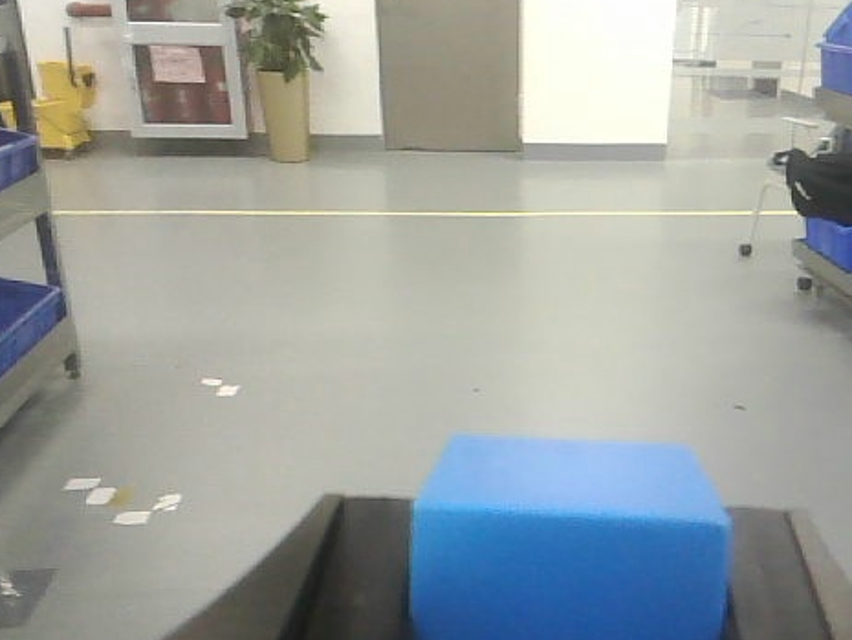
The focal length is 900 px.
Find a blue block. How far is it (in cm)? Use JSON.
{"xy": [572, 558], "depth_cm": 9.4}
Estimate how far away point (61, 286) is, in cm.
254.4
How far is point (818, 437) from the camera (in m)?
2.255
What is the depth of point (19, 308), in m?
2.484
